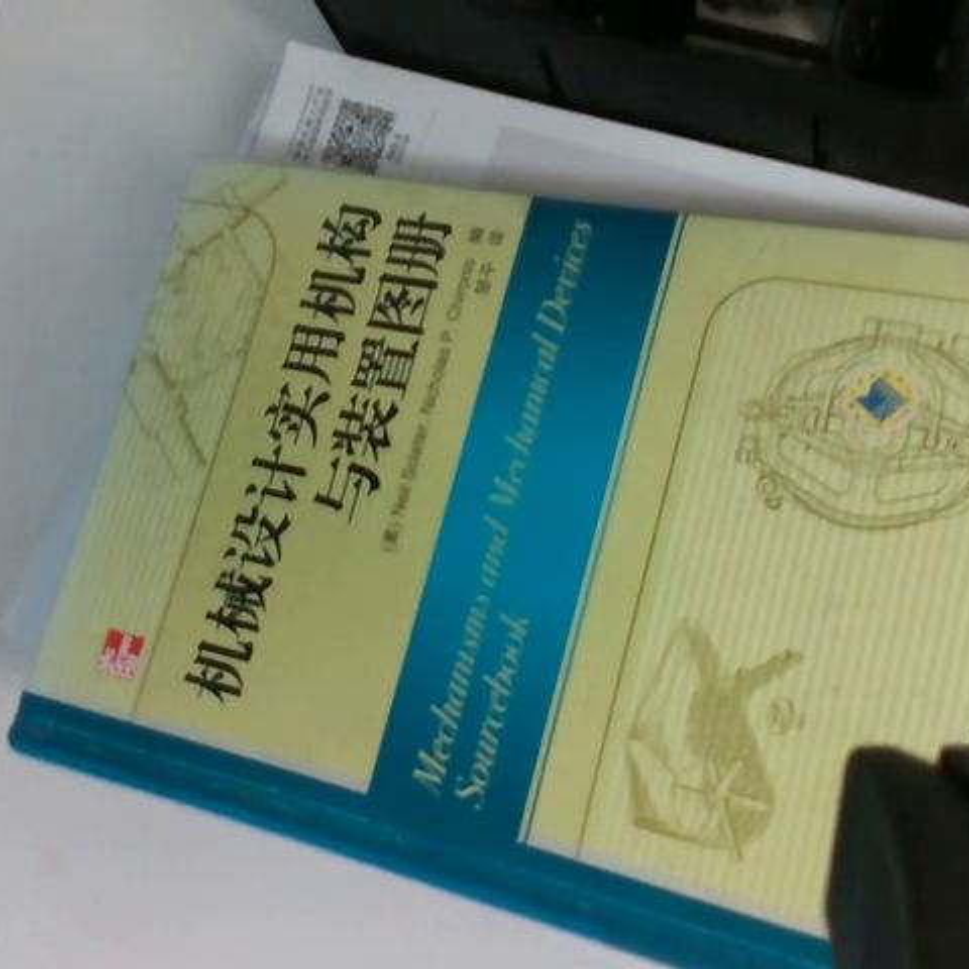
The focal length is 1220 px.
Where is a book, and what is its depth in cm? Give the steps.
Pixel: (527, 529)
Edge pixels: (514, 906), (601, 207)
Size in pixels = sqrt((601 - 514)**2 + (906 - 207)**2) = 704 px
Actual size ~ 19.4 cm
Depth = focal length * actual size / size in pixels = 1220 * 19.4 / 704 = 33.6 cm
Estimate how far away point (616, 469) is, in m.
0.330
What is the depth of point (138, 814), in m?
0.409
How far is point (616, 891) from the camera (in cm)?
30.6
